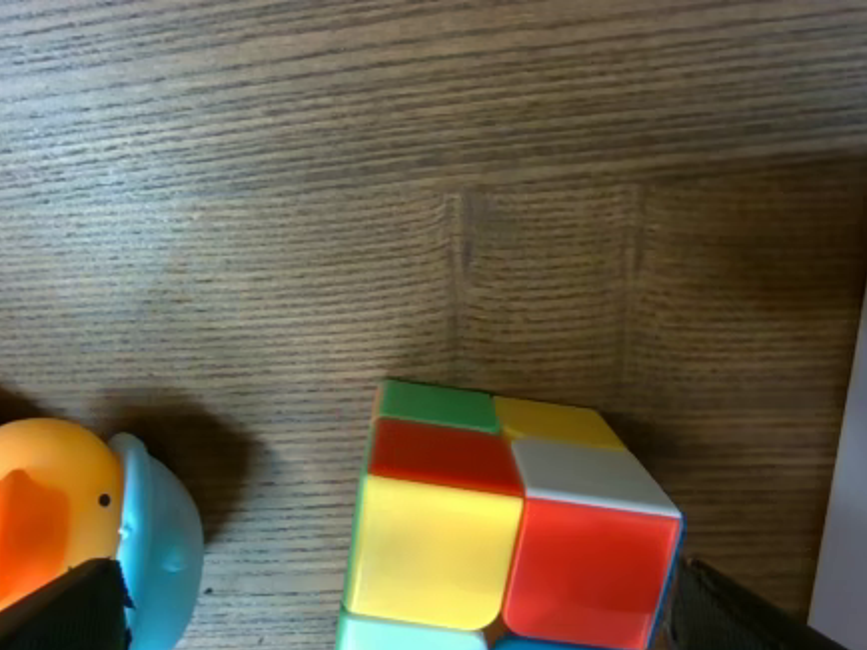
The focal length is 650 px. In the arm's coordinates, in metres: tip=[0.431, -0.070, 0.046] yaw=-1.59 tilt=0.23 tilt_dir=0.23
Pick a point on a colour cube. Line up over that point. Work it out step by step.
Colour cube: pixel (522, 523)
Spot straight below the gripper: (396, 564)
Error right in the picture ≈ 0.020 m
Error up in the picture ≈ 0.007 m
Picture right, in the arm's axes = (cos(yaw), sin(yaw)) = (cos(-1.59), sin(-1.59)) = (-0.019, -1.000)
Picture up, in the arm's axes = (-sin(yaw), cos(yaw)) = (1.000, -0.019)
Move = error right × picture right + error up × picture up = 0.020 × (-0.019, -1.000) + 0.007 × (1.000, -0.019) = (0.007, -0.020) m
New position = tip + move = (0.431, -0.070) + (0.007, -0.020) = (0.438, -0.090) m
Distance to move = √(0.007² + (-0.020)²) = 0.021 m
Lined up already (within 0.02 m)? 0.021 ≥ 0.02, so no
